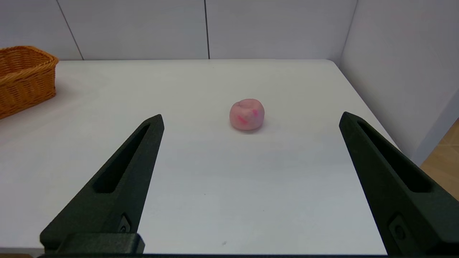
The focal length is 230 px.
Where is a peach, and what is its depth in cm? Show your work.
Position in the image: (247, 113)
Opposite edges: (229, 115), (264, 115)
Size in the image = 264 − 229 = 35 px
Physical size ≈ 6.2 cm
Depth = focal length × physical size ÷ size in the image = 230 × 6.2 ÷ 35 = 40.7 cm
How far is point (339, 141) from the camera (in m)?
0.40
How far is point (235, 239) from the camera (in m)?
0.27
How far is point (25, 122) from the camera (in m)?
0.46
